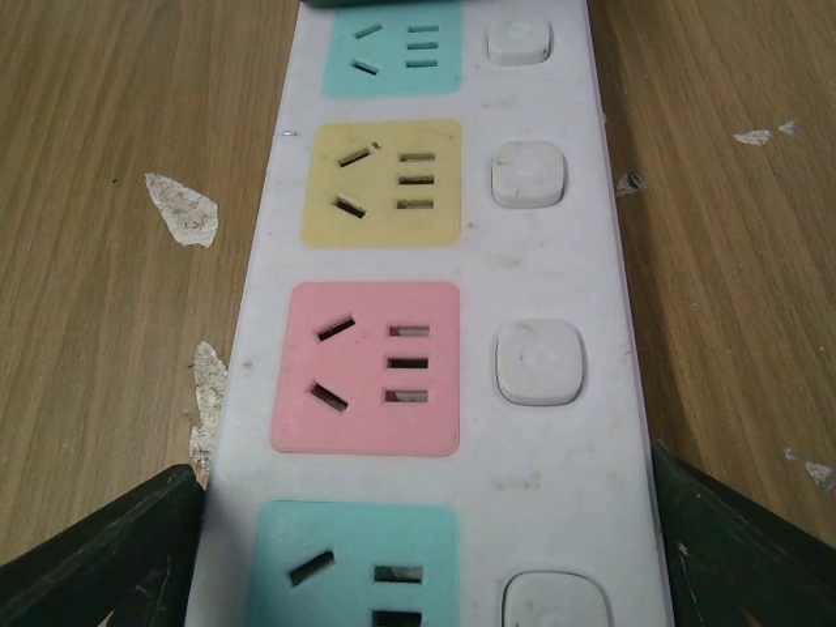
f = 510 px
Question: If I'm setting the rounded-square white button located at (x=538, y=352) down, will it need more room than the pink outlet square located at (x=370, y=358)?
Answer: no

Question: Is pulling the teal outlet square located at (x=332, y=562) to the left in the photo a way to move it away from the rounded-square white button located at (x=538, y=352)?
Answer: yes

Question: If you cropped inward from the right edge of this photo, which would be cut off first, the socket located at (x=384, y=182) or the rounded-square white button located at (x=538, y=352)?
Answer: the rounded-square white button

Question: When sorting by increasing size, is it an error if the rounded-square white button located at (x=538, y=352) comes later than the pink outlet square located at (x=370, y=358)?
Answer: yes

